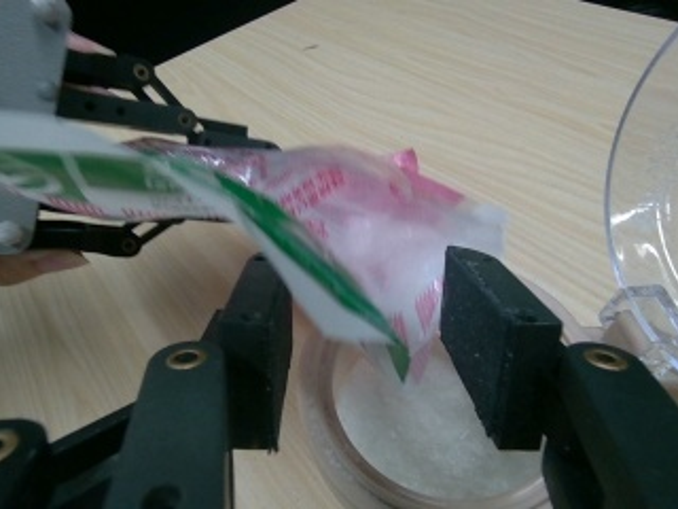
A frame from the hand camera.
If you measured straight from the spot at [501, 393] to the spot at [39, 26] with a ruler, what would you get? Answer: The distance is about 0.123 m.
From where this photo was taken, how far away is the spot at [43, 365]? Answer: Roughly 0.247 m from the viewpoint.
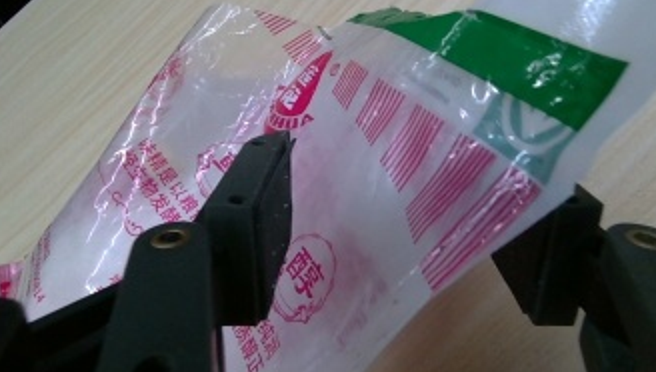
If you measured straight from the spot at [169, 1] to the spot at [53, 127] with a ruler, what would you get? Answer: The distance is about 0.102 m.
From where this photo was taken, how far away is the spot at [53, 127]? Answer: Roughly 0.265 m from the viewpoint.
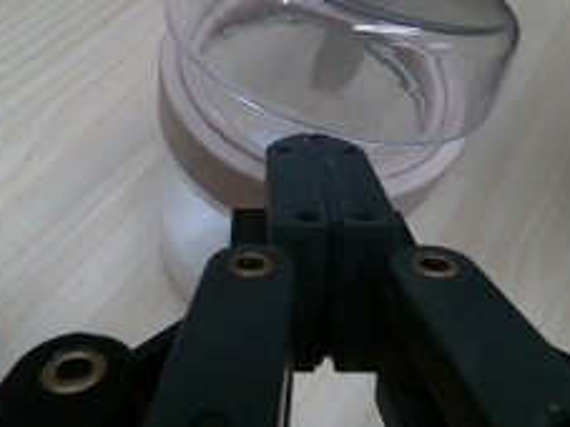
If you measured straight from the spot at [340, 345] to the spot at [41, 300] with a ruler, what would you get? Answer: The distance is about 0.137 m.
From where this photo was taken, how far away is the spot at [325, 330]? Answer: Roughly 0.088 m from the viewpoint.
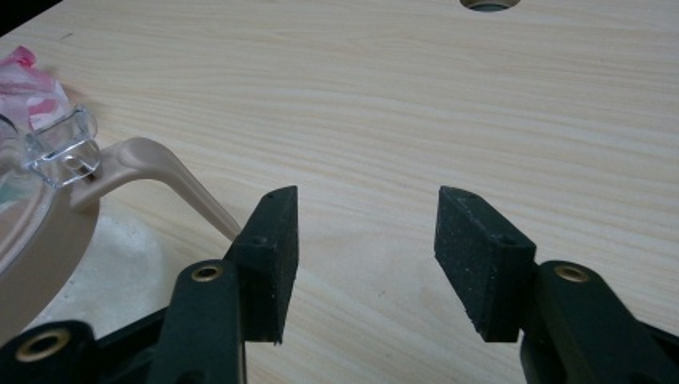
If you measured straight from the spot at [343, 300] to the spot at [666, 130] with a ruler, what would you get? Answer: The distance is about 0.195 m.
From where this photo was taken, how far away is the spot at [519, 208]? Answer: Roughly 0.173 m from the viewpoint.
